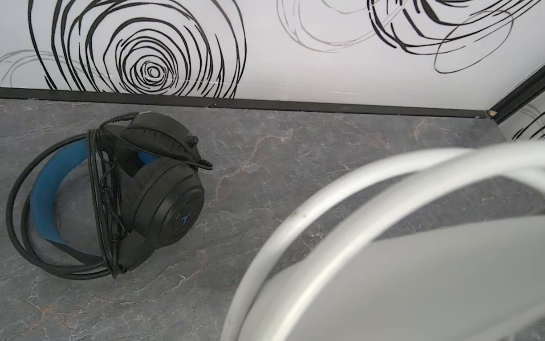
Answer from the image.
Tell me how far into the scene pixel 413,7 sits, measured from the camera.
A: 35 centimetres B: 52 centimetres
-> B: 52 centimetres
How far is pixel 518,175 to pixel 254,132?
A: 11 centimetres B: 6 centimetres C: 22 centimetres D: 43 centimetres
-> D: 43 centimetres
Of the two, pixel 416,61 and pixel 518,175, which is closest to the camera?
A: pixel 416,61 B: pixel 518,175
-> B: pixel 518,175
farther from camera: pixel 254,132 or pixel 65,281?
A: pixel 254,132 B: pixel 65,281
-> A: pixel 254,132
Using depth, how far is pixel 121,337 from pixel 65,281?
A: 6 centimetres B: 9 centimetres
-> B: 9 centimetres
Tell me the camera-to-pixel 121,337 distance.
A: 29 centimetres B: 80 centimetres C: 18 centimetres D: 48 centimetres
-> A: 29 centimetres
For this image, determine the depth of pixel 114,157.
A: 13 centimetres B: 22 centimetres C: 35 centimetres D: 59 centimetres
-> C: 35 centimetres
